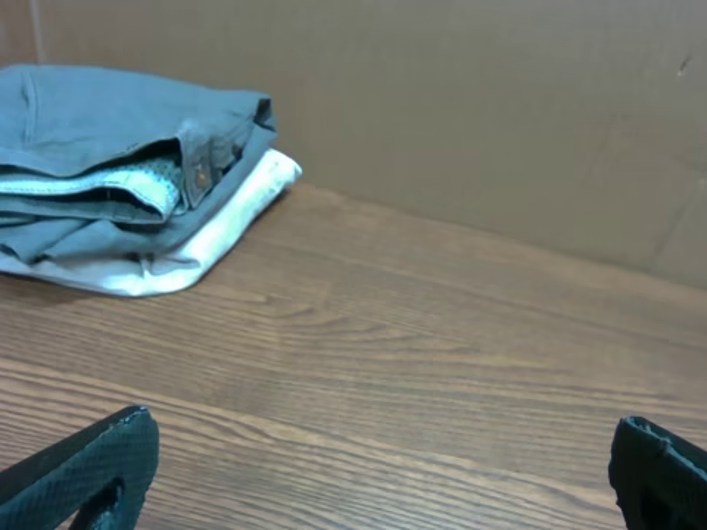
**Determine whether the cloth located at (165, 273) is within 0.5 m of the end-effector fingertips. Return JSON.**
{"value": true}

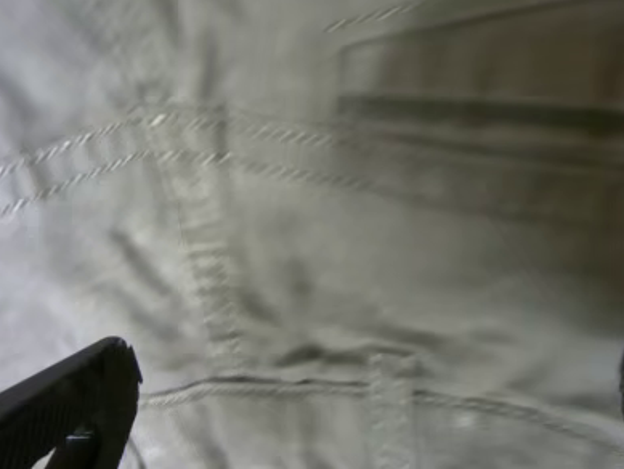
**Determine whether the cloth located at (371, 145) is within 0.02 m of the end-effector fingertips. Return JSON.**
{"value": false}

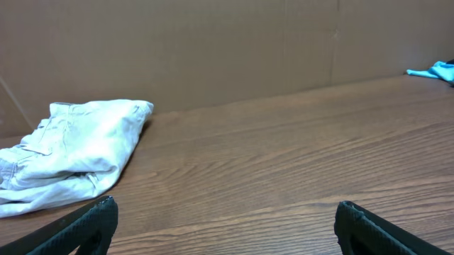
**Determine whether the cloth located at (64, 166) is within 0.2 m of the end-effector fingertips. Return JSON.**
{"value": false}

